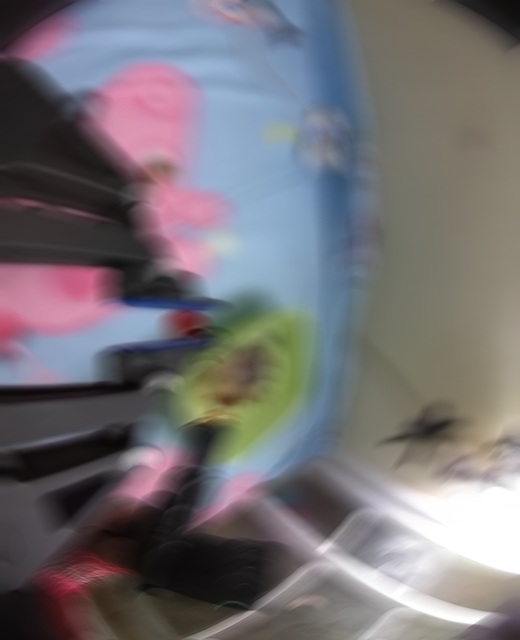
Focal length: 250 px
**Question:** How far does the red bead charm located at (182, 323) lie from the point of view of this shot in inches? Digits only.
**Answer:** 4.9

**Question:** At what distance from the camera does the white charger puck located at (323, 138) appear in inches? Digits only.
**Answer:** 9.9

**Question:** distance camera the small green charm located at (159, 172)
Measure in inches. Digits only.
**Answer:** 6.3

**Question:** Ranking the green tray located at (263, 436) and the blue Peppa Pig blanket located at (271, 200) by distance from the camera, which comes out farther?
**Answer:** green tray

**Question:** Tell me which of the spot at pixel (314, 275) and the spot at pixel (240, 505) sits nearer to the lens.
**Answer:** spot at pixel (314, 275)

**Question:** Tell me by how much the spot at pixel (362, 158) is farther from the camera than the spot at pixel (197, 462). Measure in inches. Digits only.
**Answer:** 4.6

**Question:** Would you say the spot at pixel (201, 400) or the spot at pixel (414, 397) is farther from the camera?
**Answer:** spot at pixel (414, 397)

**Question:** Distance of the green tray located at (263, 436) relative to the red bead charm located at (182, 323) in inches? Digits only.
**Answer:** 9.9

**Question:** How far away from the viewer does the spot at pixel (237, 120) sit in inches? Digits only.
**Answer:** 7.2

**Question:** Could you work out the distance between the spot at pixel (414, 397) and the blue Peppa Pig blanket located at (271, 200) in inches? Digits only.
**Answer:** 15.8

